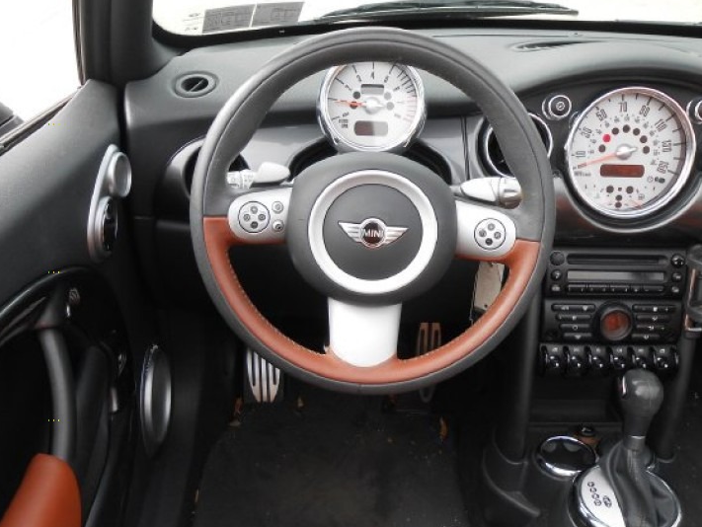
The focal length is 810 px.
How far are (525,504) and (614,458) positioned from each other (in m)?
0.28

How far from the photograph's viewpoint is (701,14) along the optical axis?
6.49 ft

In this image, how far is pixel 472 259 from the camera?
136cm

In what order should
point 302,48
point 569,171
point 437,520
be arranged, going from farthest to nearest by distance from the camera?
point 437,520 > point 569,171 > point 302,48

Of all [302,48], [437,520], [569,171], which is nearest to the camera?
[302,48]

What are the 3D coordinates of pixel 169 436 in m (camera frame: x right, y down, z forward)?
(-0.45, 0.43, 1.99)

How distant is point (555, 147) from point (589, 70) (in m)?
0.17

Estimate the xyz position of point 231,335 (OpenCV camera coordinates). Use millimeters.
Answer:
(-339, 204, 2288)

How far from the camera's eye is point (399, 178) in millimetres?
1273

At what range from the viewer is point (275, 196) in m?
1.33

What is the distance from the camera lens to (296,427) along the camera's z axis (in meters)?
2.49

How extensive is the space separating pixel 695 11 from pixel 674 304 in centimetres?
72

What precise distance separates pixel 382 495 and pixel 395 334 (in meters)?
1.07

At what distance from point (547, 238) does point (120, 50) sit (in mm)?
956

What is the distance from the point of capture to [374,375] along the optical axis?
1.29 metres

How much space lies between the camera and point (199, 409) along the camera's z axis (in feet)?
6.85

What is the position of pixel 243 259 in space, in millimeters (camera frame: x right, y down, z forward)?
(-242, -9, 1819)

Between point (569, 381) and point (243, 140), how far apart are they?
1130mm

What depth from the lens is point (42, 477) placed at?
3.92 feet

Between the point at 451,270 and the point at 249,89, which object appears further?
the point at 451,270

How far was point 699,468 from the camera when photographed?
7.77 ft

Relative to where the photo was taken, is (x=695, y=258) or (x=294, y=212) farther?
(x=695, y=258)
